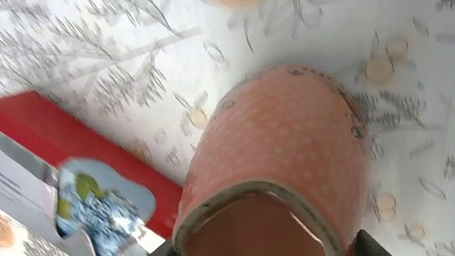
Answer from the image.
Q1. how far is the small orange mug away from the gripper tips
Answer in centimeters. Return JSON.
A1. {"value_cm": 4.2}

